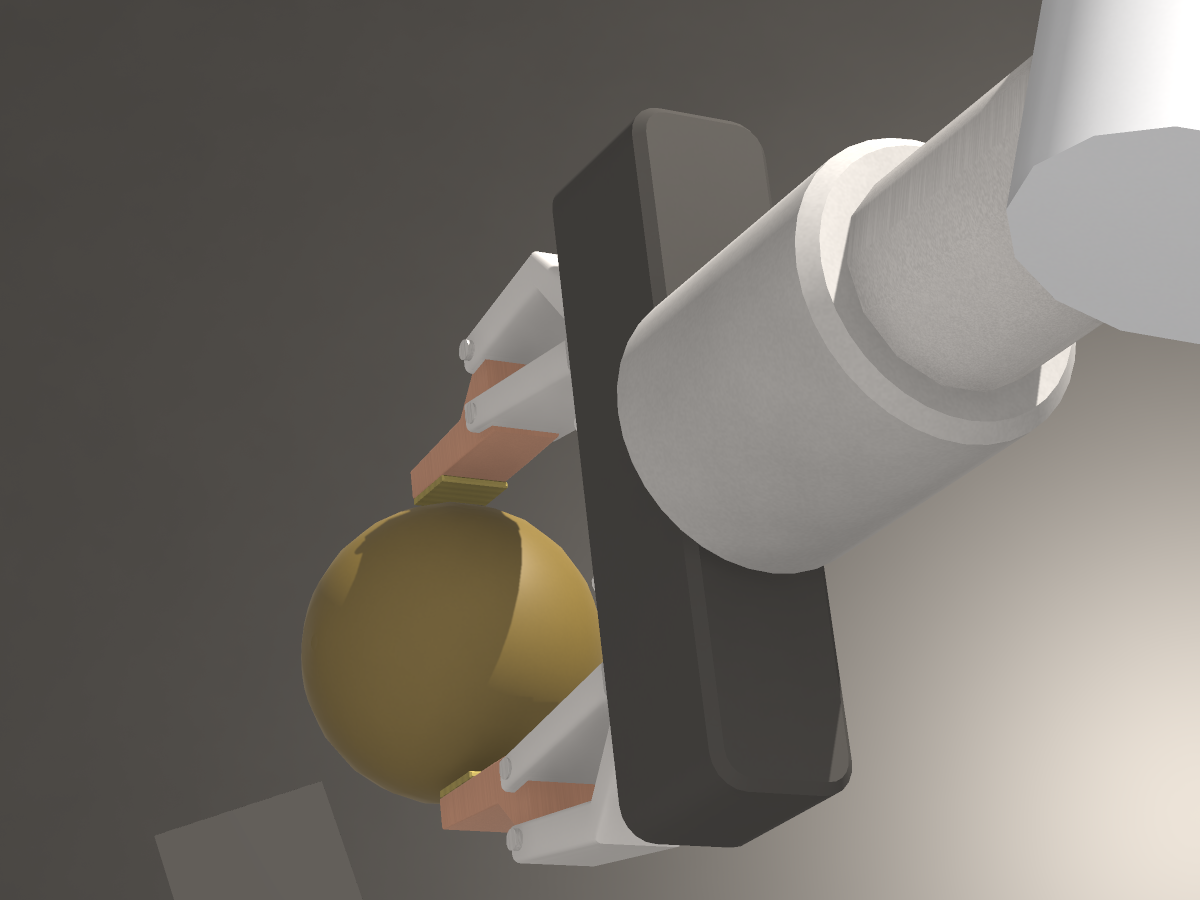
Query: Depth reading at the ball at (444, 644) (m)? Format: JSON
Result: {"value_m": 0.65}
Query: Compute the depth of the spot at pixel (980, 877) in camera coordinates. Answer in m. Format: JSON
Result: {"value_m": 1.80}
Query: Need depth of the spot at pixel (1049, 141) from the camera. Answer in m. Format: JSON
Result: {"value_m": 0.45}
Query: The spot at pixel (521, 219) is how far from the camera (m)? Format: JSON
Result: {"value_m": 2.04}
